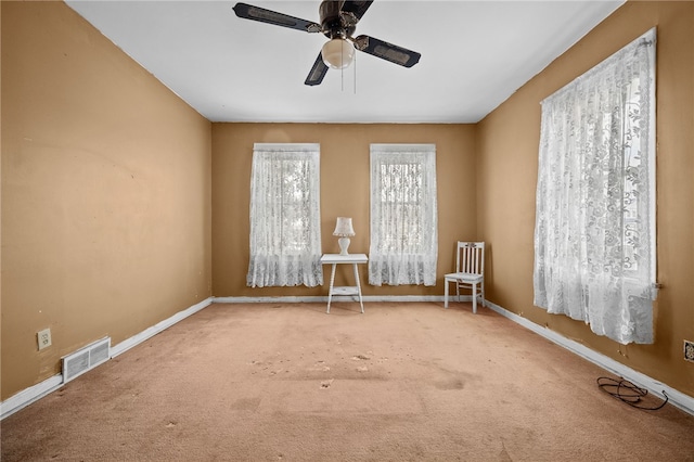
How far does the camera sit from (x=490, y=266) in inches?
157

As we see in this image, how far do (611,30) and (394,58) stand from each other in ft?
5.27

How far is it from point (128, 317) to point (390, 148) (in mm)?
3607

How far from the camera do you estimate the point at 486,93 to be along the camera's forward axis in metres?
3.46

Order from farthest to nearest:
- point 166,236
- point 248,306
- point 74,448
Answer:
point 248,306
point 166,236
point 74,448

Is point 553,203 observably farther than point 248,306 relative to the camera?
No

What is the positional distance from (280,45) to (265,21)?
35.5 inches

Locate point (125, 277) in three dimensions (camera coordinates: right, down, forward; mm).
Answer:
(-1923, 400, 2635)

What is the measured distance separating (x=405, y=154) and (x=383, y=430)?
3547 millimetres

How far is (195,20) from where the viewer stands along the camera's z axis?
224 cm

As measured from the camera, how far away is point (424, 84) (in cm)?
322

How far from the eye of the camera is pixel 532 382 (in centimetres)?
201

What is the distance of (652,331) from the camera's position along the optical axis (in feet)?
6.04

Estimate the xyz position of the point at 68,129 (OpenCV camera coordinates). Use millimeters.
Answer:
(-1904, -694, 2080)

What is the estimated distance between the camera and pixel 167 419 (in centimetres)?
162

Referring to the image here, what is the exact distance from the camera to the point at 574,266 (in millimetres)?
2379

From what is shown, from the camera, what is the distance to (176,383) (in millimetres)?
2020

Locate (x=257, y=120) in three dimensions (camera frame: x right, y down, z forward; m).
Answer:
(-1.26, -1.55, 4.29)

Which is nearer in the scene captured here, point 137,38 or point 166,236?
point 137,38

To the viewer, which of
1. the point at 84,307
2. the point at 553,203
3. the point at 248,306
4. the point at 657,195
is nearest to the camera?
the point at 657,195

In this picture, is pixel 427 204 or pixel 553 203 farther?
pixel 427 204

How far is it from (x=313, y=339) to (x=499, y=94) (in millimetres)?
3377

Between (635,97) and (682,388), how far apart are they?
1760mm
